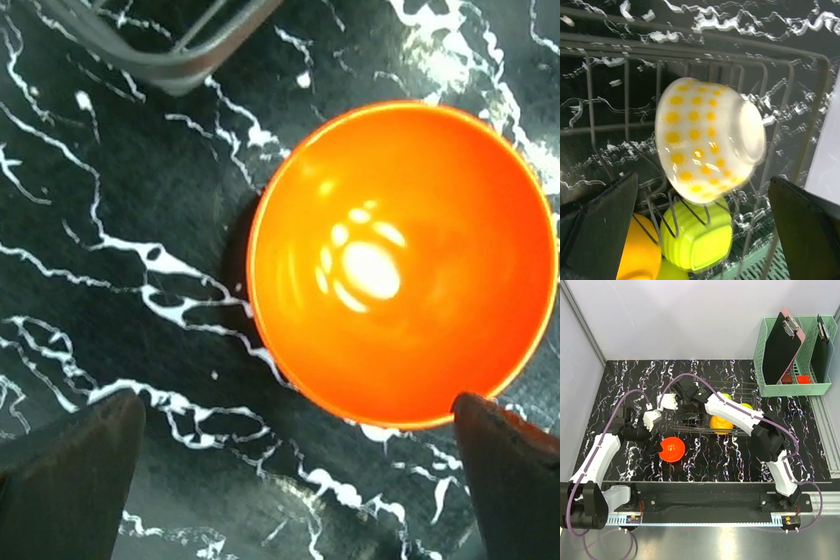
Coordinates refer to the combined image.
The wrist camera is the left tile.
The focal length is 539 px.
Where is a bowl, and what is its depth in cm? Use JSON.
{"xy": [402, 261], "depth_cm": 21.7}
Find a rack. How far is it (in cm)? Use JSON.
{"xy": [176, 50], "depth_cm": 21.6}
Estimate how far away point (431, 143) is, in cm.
19.1
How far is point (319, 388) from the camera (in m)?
0.187
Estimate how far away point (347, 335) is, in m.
0.211
